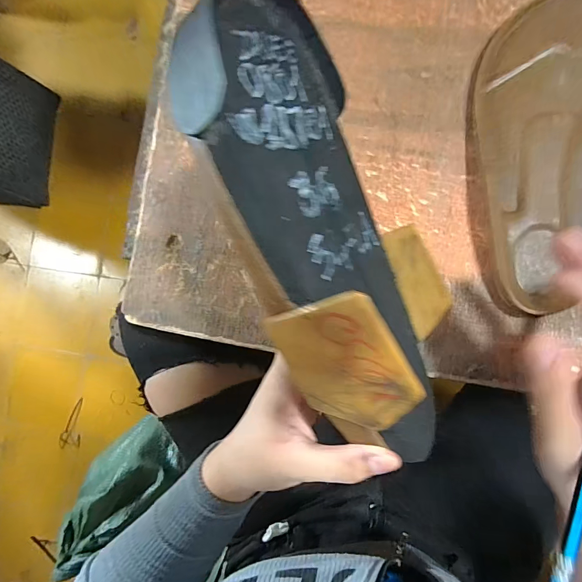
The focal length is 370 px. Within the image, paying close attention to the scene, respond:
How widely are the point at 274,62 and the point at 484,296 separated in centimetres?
21.5

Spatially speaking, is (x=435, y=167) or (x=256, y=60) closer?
(x=256, y=60)

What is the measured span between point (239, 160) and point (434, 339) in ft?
0.698

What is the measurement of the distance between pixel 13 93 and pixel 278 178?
3.626 ft

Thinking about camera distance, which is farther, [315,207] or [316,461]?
[316,461]

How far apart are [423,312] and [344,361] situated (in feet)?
0.269

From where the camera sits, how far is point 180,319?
0.340 meters

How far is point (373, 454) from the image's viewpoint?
0.180 metres

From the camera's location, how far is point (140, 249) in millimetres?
358

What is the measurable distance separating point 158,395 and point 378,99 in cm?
37.3

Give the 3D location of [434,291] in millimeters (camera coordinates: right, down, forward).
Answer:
(84, 1, 206)

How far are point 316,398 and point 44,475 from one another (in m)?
1.101

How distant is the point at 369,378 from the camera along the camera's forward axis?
156mm

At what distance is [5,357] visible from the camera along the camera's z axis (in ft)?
3.362

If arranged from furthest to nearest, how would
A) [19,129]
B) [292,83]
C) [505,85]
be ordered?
1. [19,129]
2. [505,85]
3. [292,83]

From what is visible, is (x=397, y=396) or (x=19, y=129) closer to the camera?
(x=397, y=396)

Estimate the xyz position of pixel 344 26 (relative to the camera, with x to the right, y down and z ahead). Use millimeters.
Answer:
(48, -213, 337)

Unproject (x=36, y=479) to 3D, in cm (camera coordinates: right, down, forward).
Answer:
(-64.9, 49.7, 96.9)

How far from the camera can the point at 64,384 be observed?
1016 mm

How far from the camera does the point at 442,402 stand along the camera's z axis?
433mm

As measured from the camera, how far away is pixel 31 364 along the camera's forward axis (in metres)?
1.020

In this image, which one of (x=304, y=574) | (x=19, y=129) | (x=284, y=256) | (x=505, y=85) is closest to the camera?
(x=284, y=256)

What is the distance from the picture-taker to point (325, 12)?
1.124ft
